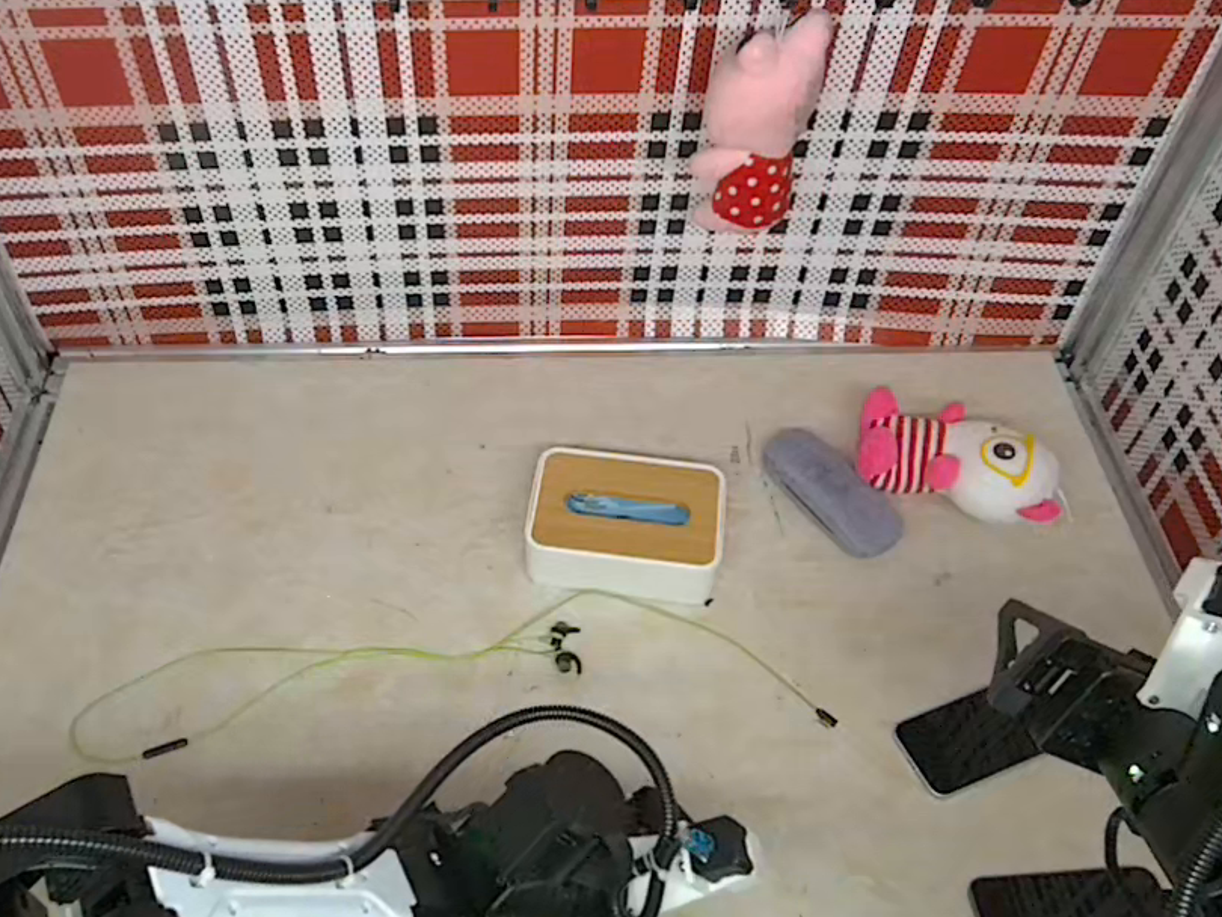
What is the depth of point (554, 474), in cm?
105.8
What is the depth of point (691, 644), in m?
1.012
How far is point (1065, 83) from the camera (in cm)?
102.6
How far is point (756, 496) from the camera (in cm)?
111.5
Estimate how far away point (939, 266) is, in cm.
121.3
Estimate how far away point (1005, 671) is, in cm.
67.2
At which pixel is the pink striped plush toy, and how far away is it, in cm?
(996, 474), 101.8 cm
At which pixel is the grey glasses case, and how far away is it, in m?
(816, 475), 1.086 m
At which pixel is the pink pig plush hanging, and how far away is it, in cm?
(762, 88), 92.6 cm
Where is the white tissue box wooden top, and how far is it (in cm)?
(652, 527), 103.7 cm
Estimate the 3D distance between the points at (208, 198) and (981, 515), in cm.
81.8
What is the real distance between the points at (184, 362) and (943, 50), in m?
0.855
